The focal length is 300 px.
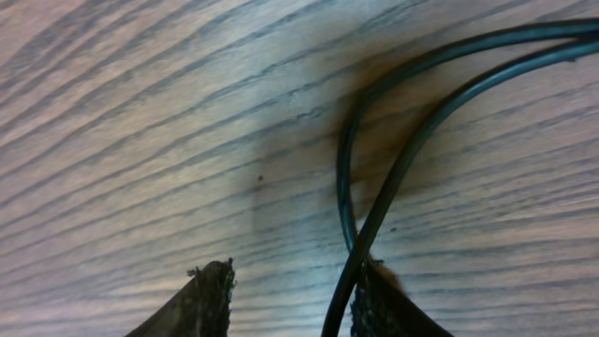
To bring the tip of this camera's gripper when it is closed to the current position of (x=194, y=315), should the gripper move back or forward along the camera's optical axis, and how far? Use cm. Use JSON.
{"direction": "back", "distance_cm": 3.3}

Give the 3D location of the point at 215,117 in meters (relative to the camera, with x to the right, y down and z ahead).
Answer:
(-0.029, -0.018, 0.110)

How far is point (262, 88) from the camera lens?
0.103 meters

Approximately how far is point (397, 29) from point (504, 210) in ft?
0.233

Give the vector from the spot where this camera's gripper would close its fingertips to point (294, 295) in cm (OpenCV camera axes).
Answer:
(-0.1, 2.1, 3.6)

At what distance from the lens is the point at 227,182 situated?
0.118 meters

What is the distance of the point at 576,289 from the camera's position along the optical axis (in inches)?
4.31

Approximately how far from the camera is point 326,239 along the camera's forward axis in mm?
119

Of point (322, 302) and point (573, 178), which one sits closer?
point (573, 178)

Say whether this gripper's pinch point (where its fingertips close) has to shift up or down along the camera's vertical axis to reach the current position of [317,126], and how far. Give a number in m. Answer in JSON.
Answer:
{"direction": "up", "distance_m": 0.049}

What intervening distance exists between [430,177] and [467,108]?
0.025m

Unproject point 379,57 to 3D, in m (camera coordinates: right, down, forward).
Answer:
(0.026, -0.034, 0.094)

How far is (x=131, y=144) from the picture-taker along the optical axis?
0.119 m

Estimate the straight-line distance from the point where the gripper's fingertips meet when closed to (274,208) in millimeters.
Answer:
31

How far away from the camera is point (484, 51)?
8.9 centimetres

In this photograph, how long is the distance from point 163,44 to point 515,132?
120 mm

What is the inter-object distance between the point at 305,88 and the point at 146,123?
6.2 centimetres

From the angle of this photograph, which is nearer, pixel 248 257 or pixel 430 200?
pixel 430 200

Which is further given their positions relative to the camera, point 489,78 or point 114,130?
point 114,130

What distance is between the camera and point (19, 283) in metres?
0.158

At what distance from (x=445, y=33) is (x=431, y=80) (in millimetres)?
14

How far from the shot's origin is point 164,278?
0.140 meters

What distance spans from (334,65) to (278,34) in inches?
0.81

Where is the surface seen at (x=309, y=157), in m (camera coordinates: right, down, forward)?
(0.004, -0.003, 0.109)

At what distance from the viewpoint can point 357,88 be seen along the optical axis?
98 millimetres
